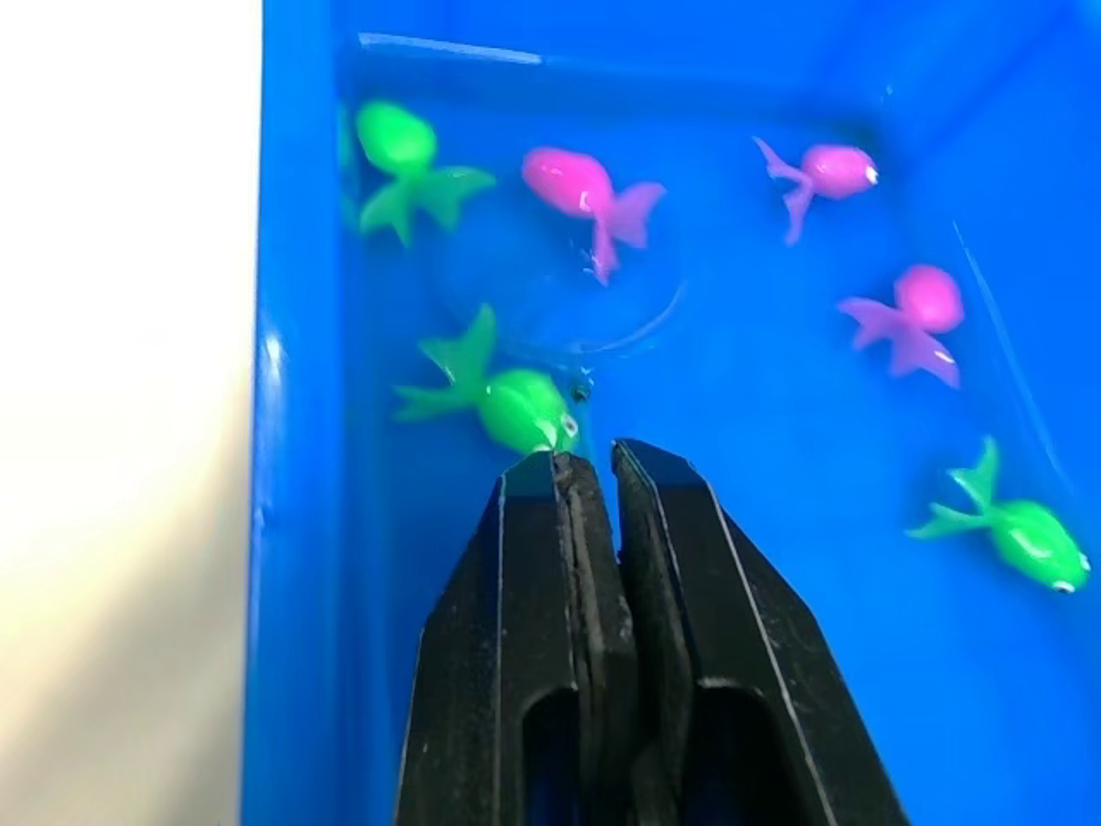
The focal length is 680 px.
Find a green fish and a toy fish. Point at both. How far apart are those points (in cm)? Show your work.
Green fish: pixel (1034, 542), depth ≈ 16.6 cm
Toy fish: pixel (396, 138), depth ≈ 15.4 cm
Difference across the image ≈ 18.3 cm
Depth difference = 16.6 - 15.4 = 1.2 cm
Distance = sqrt(difference across the image^2 + depth difference^2) = sqrt(18.3^2 + 1.2^2) = 18.3 cm
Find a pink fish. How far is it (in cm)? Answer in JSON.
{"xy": [572, 181], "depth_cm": 16.4}
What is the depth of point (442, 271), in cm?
15.7
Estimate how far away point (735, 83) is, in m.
0.192
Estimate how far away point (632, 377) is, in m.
0.162
